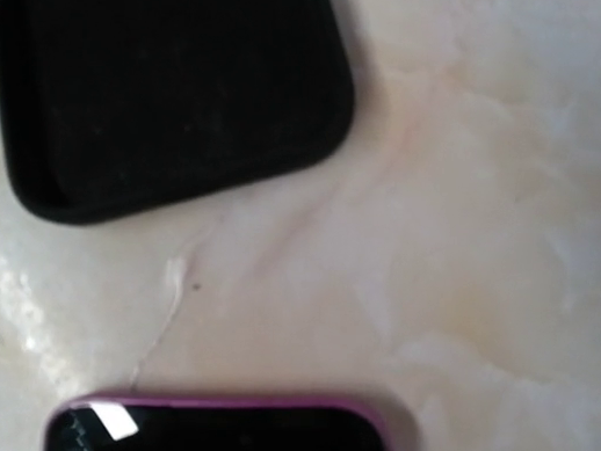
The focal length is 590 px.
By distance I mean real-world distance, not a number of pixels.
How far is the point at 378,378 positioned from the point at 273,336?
23 mm

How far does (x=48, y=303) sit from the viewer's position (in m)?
0.12

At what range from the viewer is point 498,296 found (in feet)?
0.39

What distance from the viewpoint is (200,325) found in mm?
122

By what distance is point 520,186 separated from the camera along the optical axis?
12.2 centimetres

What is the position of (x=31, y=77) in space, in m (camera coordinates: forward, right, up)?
(0.128, -0.062, 0.035)

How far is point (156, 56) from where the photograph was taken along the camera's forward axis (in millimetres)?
127

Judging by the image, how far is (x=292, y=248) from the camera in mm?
123

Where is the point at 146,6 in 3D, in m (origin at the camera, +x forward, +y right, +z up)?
(0.129, -0.035, 0.050)

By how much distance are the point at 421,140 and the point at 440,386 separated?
2.03 inches

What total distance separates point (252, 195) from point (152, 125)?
1.05 inches

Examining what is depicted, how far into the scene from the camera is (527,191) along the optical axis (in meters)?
0.12

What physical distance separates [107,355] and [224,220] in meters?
0.04

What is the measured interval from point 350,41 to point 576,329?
0.08 m

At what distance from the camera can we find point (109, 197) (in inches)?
4.84

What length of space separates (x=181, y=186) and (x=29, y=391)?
5.8cm

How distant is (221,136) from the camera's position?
0.12 meters

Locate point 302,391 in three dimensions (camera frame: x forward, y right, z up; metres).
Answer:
(0.119, 0.000, -0.034)
